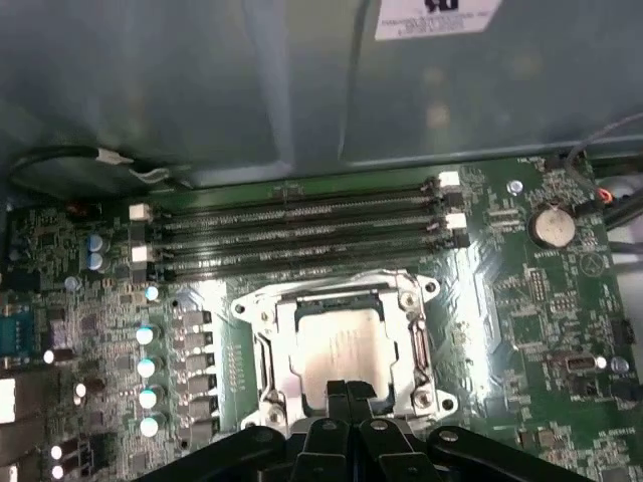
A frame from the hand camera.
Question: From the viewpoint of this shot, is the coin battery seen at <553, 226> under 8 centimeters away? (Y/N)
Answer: N

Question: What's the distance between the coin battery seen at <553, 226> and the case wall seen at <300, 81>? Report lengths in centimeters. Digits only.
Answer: 14.9

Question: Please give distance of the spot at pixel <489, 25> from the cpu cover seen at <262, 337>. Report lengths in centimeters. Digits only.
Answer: 15.1

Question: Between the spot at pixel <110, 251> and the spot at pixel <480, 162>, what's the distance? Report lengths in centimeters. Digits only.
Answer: 19.6

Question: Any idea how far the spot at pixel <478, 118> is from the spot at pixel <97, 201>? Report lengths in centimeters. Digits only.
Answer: 18.6

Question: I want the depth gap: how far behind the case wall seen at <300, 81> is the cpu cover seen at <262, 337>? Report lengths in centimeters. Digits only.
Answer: 6.6

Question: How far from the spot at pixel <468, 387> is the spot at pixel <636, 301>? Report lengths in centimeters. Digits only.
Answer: 10.8

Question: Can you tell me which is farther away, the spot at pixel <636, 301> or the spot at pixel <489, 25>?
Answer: spot at pixel <636, 301>

